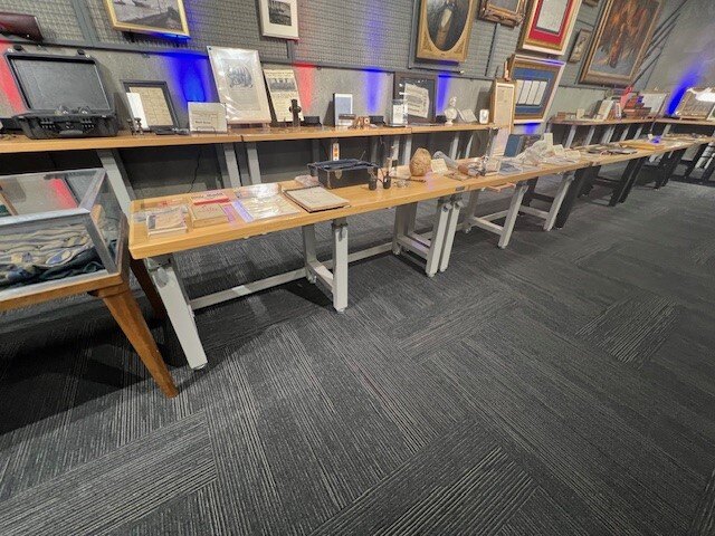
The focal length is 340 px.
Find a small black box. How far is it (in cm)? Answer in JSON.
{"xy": [343, 172], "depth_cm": 204.1}
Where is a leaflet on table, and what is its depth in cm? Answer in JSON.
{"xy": [264, 208], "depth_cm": 174.4}
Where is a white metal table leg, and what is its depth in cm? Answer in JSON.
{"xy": [178, 309], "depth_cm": 162.1}
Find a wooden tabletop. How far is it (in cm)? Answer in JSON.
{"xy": [287, 221], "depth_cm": 162.9}
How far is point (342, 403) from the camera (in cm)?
170.5
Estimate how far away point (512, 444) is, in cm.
155.8
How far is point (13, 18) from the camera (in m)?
2.269
